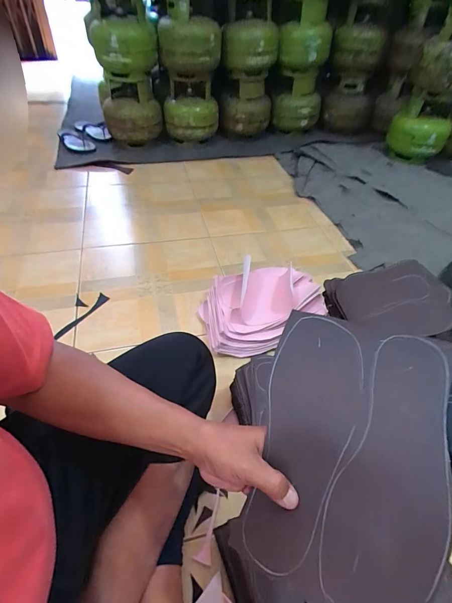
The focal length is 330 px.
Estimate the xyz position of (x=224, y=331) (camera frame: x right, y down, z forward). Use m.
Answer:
(-0.004, 0.069, 0.751)

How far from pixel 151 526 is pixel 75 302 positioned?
0.58 metres

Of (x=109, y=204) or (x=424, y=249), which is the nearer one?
(x=424, y=249)

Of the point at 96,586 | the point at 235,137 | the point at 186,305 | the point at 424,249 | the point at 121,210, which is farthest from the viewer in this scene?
the point at 235,137

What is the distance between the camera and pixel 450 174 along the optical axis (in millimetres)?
1405

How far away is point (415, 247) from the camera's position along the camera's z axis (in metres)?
1.07

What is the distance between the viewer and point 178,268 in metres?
1.01

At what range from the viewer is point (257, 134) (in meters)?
1.64

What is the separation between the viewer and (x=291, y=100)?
1.53 meters

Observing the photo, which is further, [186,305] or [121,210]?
[121,210]

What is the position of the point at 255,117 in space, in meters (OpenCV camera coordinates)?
(0.146, -0.916, 1.640)

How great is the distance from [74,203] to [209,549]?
45.53 inches

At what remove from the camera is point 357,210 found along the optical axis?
3.996 feet

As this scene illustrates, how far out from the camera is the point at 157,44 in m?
1.46

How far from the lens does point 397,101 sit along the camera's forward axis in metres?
1.55

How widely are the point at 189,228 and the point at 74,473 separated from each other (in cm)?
84.0

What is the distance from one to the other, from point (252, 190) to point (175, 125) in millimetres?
514

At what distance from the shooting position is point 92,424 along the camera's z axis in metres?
0.36

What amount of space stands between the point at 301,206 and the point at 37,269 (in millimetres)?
917

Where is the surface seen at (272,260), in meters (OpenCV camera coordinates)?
(0.147, -0.130, 1.033)

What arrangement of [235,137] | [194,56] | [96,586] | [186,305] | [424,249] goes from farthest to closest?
[235,137]
[194,56]
[424,249]
[186,305]
[96,586]

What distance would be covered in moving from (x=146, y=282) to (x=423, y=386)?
73.9cm
